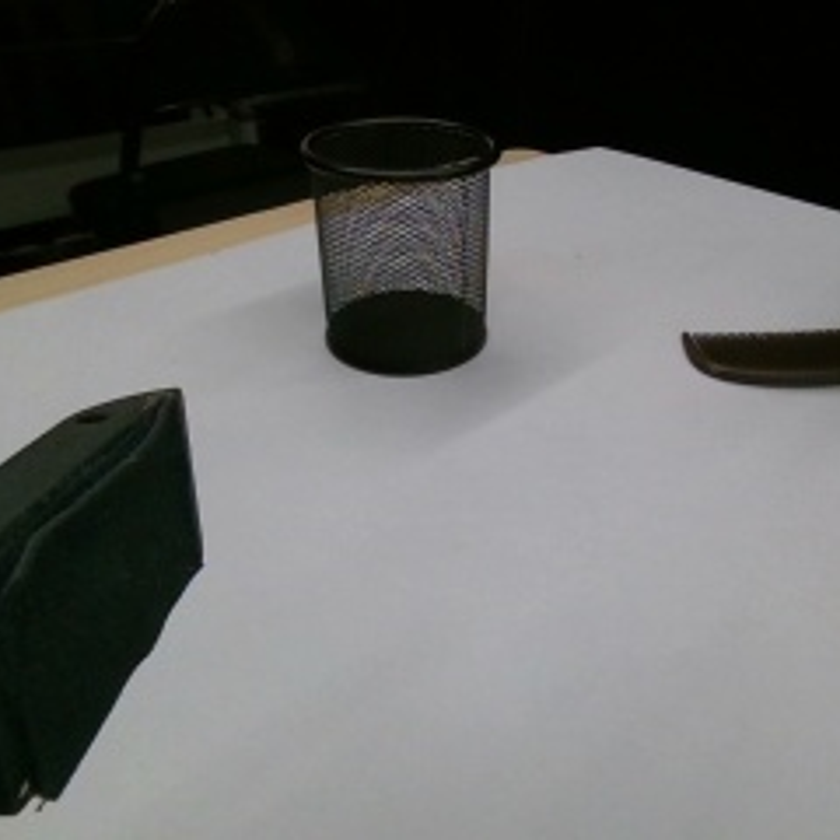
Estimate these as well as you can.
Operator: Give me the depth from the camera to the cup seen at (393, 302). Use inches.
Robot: 13.6 in from the camera.
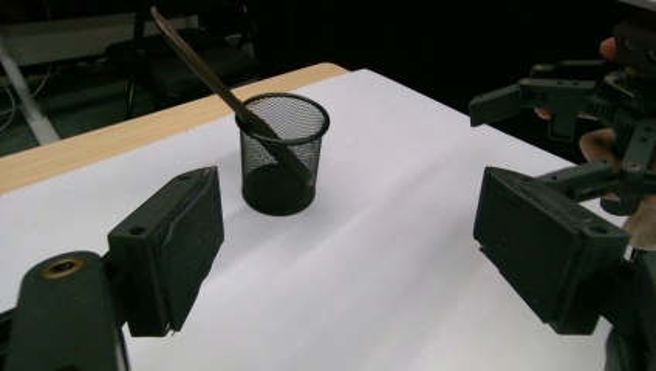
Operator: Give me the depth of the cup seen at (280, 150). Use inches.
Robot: 11.8 in from the camera.
